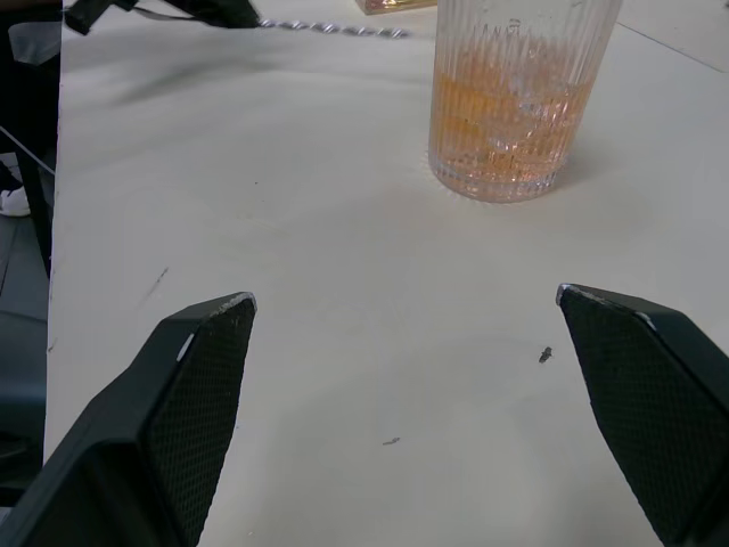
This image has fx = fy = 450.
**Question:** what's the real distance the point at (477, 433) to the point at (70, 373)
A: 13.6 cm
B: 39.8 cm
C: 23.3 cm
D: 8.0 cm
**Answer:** A

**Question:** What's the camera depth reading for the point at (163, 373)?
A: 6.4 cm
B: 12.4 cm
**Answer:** A

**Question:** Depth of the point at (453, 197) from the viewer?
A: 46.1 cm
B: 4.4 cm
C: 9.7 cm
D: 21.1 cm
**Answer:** D

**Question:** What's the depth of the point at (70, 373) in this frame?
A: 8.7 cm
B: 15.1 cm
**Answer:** B

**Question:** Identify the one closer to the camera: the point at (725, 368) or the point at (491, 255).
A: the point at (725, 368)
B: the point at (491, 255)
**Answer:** A

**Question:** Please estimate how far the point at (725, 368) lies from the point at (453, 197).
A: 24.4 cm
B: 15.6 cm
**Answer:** B

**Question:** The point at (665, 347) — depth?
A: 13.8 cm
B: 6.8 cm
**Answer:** B

